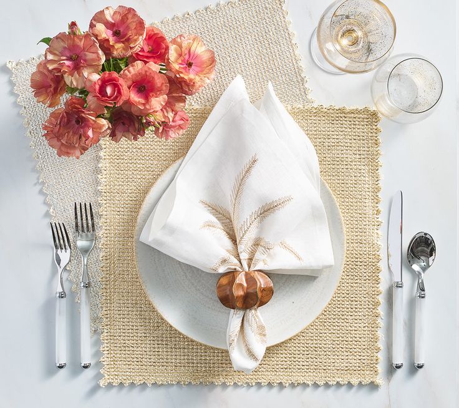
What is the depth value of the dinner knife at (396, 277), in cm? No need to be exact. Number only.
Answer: 102
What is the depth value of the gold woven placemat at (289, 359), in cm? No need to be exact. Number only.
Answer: 102
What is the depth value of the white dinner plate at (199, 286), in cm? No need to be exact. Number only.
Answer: 99
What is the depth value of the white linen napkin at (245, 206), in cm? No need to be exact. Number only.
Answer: 94
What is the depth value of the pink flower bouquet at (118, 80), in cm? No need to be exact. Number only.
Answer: 78
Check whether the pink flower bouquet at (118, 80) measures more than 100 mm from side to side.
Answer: yep
